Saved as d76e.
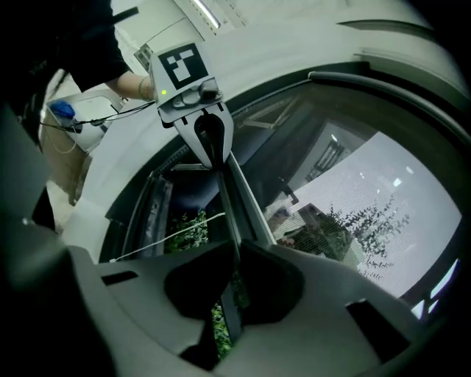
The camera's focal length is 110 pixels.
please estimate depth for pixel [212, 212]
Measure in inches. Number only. 24
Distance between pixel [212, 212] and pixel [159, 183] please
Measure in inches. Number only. 13
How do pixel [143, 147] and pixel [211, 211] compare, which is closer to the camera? pixel [143, 147]
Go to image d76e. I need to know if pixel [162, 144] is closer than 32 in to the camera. yes
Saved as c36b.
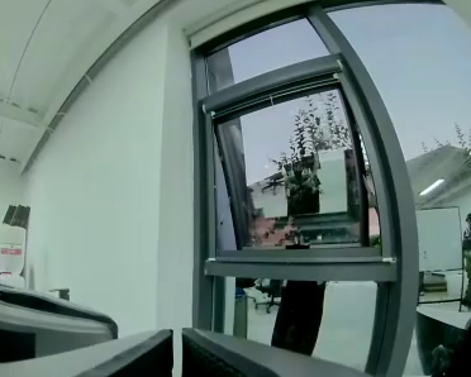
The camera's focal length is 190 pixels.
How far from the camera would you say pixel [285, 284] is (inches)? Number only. 31
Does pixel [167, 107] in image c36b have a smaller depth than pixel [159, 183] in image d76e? no
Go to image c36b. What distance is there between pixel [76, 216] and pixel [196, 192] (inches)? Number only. 31
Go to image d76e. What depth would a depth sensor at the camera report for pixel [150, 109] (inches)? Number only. 12
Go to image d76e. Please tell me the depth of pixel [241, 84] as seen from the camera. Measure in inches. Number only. 13
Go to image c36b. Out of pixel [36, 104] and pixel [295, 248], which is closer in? pixel [295, 248]
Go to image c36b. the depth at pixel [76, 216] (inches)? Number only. 35
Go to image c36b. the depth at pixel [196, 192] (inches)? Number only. 34
